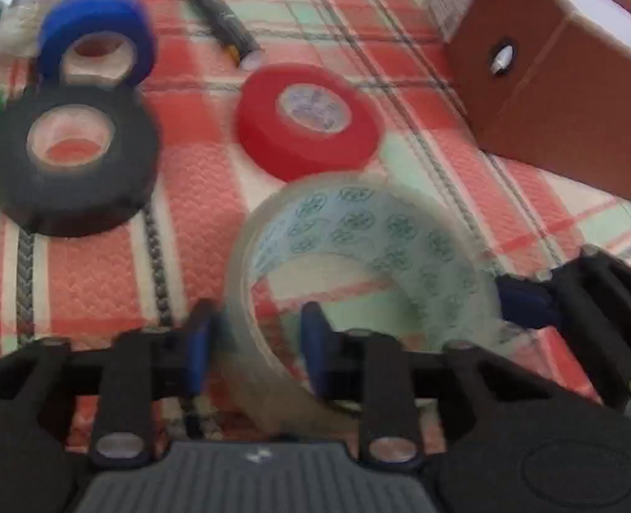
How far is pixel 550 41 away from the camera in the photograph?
0.189 metres

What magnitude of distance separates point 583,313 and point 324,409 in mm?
97

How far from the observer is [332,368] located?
0.330 ft

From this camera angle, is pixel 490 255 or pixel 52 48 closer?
pixel 52 48

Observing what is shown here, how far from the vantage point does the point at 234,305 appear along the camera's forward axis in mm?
113

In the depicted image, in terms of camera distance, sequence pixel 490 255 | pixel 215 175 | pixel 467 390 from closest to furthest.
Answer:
pixel 467 390 < pixel 215 175 < pixel 490 255

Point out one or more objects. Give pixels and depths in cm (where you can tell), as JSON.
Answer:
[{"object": "clear tape roll", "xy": [368, 240]}, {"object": "marker", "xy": [207, 4], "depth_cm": 23.6}, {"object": "black tape roll", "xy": [71, 165], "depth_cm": 14.7}, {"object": "blue roll", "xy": [96, 38], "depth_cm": 16.3}, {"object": "brown cardboard box", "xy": [597, 91], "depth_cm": 20.5}, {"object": "red roll", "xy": [309, 122], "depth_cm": 19.9}]

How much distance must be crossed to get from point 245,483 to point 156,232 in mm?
123

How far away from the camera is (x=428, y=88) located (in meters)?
0.272

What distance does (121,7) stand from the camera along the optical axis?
155mm

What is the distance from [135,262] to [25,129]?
69 millimetres

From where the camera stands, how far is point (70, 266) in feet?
0.473

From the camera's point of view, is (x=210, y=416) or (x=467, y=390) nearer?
(x=467, y=390)

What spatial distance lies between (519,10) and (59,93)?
240mm

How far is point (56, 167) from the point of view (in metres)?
0.144

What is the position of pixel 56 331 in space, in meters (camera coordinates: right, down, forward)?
(-0.082, 0.026, 0.131)

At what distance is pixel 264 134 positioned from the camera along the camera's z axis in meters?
0.187

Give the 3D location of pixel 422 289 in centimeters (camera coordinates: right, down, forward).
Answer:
(3.9, 1.2, 16.5)
